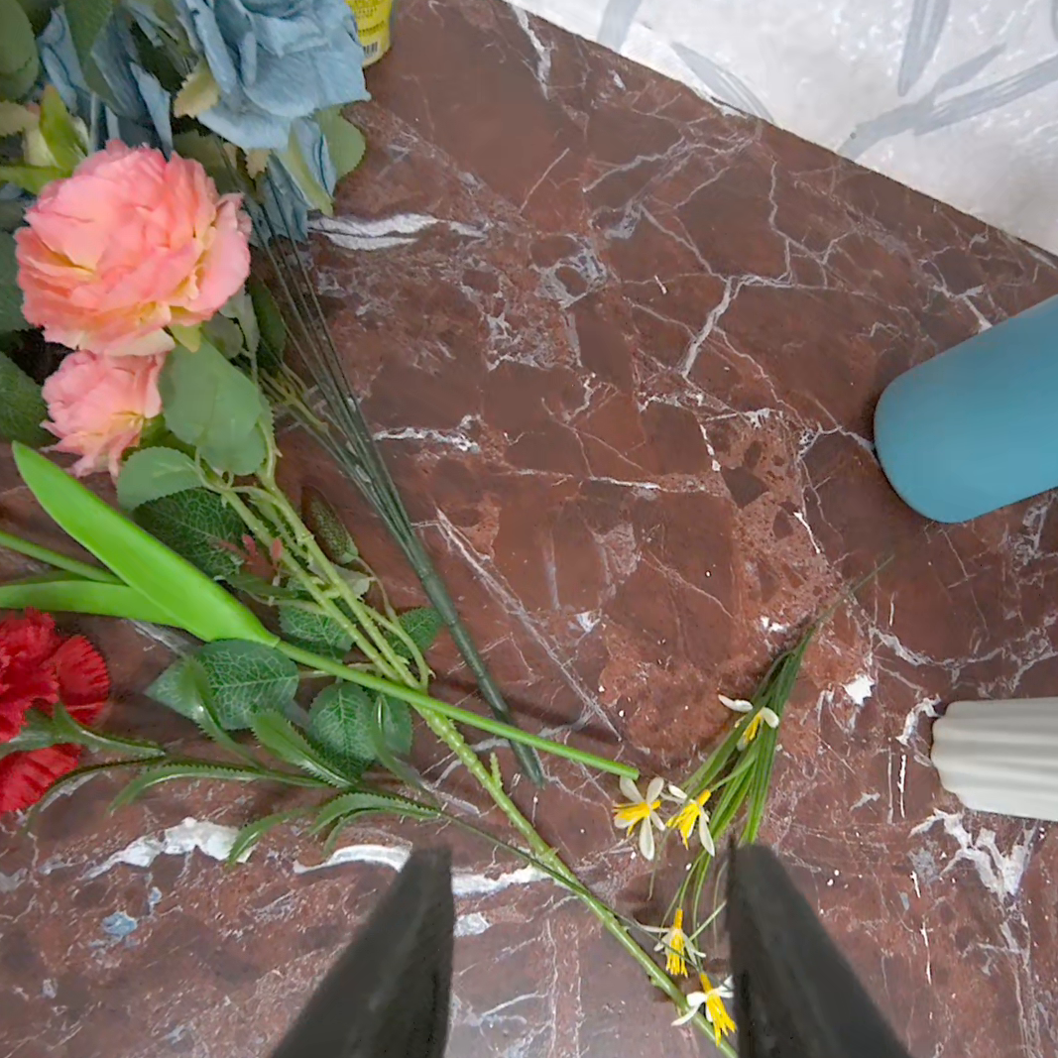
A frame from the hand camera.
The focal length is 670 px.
[request] Which way, right or left, is the correct direction to pan the camera to centre the red carnation?
[reply] Left
[request] If a gradient fades the image to black at its bottom edge, which of the red carnation or the pink flower near <129, 246> would be dimmed more?
[reply] The red carnation
[request] If you push the red carnation toward the centre of the photo, on which side of it are you, right or left?
[reply] Left
